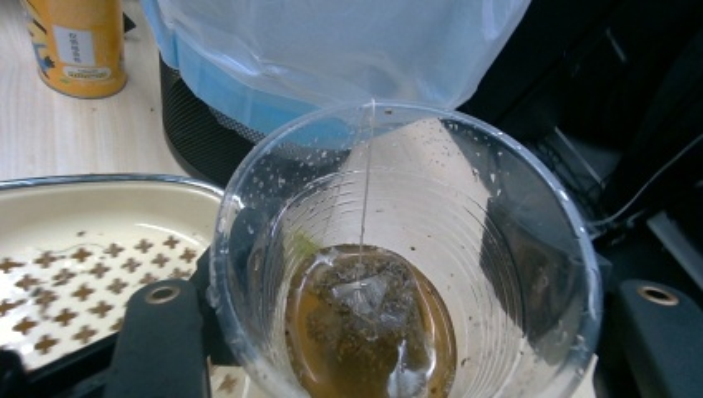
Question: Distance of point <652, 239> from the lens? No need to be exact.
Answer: Looks like 1176 millimetres.

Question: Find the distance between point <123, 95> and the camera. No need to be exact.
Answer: Its depth is about 350 millimetres.

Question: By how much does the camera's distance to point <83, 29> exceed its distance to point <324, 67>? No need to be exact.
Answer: Just about 99 millimetres.

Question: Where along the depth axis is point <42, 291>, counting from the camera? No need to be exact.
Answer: Close to 150 millimetres.

